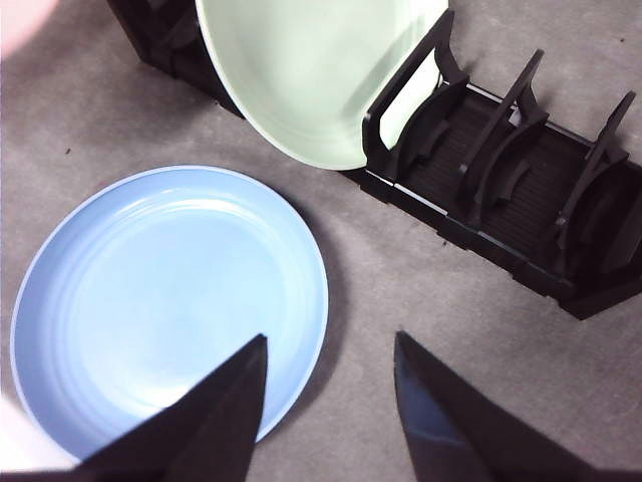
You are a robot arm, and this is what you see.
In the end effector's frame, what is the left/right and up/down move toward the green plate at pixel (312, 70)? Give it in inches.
left: 0.5 in, then up: 2.7 in

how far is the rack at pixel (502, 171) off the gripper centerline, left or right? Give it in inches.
right: 4.8 in

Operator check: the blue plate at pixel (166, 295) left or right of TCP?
left

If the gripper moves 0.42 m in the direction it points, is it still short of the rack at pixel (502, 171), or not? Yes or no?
no

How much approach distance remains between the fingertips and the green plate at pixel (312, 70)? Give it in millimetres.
219 mm

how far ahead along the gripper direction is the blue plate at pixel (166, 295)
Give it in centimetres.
17.1 cm

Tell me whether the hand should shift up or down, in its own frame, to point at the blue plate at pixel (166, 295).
down

